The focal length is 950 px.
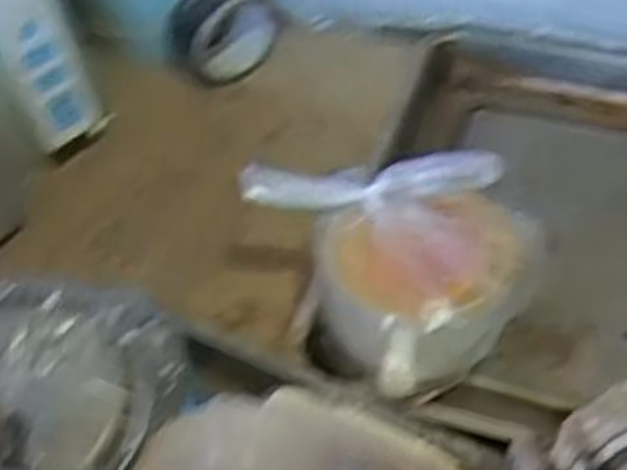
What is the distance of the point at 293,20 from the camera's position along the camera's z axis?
3.154 ft

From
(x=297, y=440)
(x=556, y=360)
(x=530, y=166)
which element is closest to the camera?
(x=297, y=440)

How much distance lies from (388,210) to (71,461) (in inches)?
10.47

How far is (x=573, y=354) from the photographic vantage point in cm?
70.8

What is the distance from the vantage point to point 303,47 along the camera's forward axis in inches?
38.02

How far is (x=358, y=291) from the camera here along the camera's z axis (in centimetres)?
65.3

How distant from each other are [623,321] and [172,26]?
1.672ft

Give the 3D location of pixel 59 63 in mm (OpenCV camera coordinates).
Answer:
(-207, -139, 831)

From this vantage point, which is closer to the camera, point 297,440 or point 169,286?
point 297,440

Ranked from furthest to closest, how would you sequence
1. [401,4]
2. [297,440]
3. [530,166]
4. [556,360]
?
[401,4] → [530,166] → [556,360] → [297,440]

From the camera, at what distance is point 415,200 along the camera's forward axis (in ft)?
2.142

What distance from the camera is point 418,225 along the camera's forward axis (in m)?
0.652

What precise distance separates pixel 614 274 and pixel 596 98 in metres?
0.182

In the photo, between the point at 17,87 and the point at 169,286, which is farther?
the point at 169,286

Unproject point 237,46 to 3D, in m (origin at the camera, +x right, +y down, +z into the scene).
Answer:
(-0.072, -0.181, 0.965)

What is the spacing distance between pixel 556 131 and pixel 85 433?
0.492 m

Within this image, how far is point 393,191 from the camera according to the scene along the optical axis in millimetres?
654

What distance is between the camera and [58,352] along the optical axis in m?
0.557

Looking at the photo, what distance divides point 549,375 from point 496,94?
0.933ft

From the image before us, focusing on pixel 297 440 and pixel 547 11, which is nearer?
pixel 297 440

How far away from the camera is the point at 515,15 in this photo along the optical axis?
86.6 centimetres

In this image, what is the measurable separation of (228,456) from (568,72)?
50.3cm

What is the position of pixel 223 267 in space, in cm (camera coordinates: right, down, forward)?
(-7.8, 2.9, 84.3)
